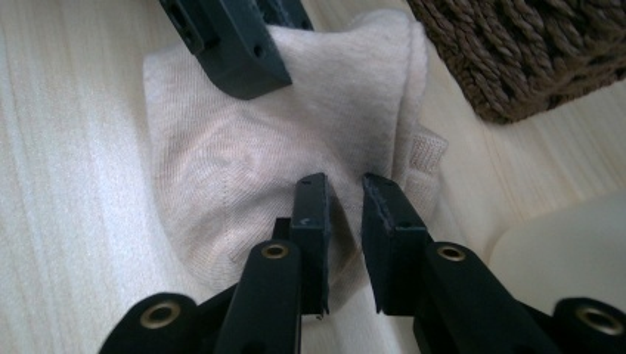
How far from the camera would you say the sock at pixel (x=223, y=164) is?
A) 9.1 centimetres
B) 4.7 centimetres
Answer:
A
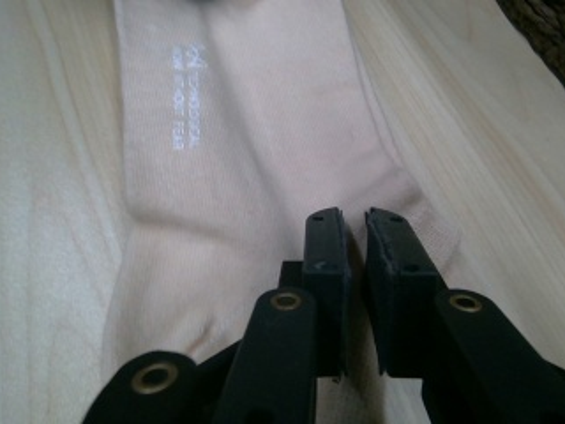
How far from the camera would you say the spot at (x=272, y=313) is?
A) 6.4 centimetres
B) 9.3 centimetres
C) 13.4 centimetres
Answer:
A
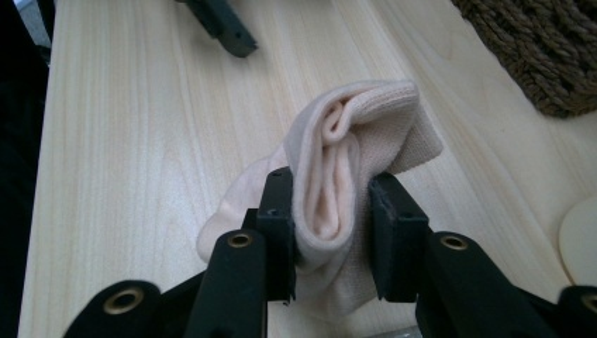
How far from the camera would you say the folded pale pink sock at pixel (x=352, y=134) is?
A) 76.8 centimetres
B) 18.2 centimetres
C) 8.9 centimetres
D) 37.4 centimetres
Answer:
C
